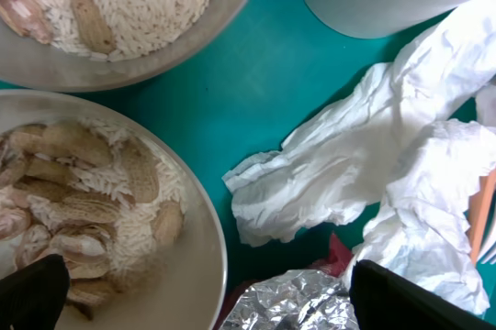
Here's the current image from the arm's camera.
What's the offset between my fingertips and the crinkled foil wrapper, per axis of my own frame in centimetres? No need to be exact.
right: 4, down: 4, forward: 2
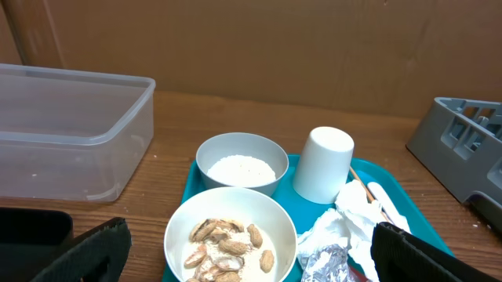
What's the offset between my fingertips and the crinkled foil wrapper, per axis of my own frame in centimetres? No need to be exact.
right: 7, down: 13, forward: 9
